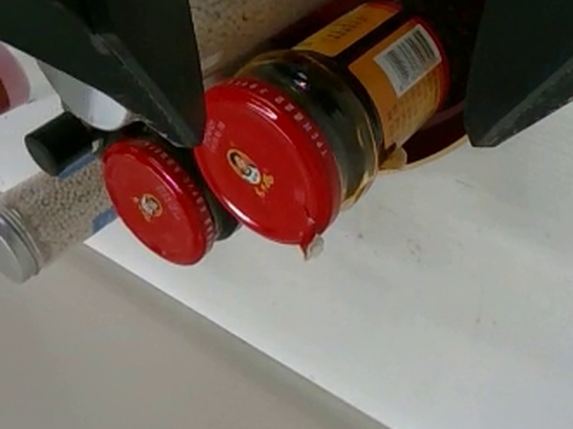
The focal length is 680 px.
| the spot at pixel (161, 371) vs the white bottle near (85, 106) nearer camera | The white bottle near (85, 106). |
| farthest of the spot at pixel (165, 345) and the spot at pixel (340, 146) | The spot at pixel (165, 345). |
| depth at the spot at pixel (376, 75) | 249 mm. |
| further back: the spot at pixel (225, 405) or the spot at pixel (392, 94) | The spot at pixel (225, 405). |
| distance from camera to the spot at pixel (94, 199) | 477 mm. |
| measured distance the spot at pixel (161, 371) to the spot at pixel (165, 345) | 32 mm. |
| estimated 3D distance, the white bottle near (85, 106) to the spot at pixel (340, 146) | 103 mm. |
